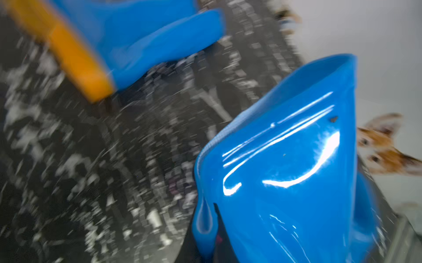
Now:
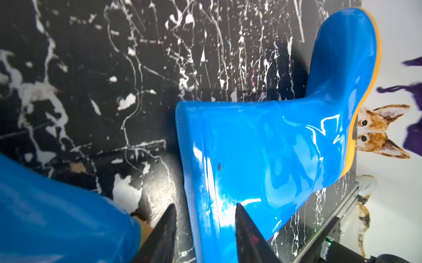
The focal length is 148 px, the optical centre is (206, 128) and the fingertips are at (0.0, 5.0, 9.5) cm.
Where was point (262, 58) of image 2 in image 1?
[180, 163]
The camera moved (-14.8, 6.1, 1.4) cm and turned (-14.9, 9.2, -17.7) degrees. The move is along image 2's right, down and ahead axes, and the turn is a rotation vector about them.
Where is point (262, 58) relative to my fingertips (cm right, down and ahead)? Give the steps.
In image 1: (180, 163)
Lens distortion: small
With the camera's turn undone = (180, 163) rotated by (14.9, -9.2, 17.7) degrees = (152, 112)
Disparity in x = 152 − 262 = -110 px
Pixels from centre = 152 − 206 = -54 px
Depth = (focal length × move right − pixels from centre × move ahead) ÷ disparity = (148 × (-14.8) − (-54) × 1.4) ÷ (-110) = (-2190.4 − (-75.6)) ÷ (-110) = -2114.8 ÷ (-110) = 19.2 cm
Right of the camera ≈ 7.4 cm
Down from the camera ≈ -8.6 cm
Offset = (right, down, depth) − fingertips = (7.4, -8.6, 19.2) − (0.0, 5.0, 9.5) = (7.4, -13.6, 9.7) cm
Would closing now pinch that exact spot? no
